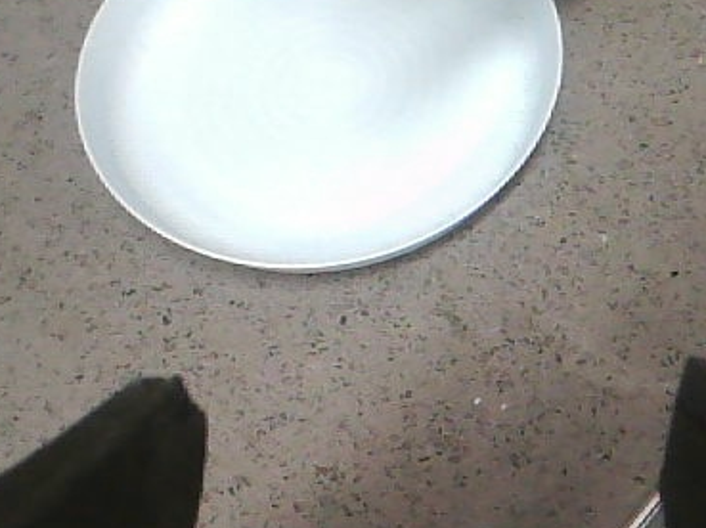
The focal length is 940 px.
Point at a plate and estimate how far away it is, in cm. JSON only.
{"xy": [320, 75], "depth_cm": 37.2}
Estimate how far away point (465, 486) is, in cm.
29.3
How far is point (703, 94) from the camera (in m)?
0.359
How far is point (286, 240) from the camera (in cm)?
33.4
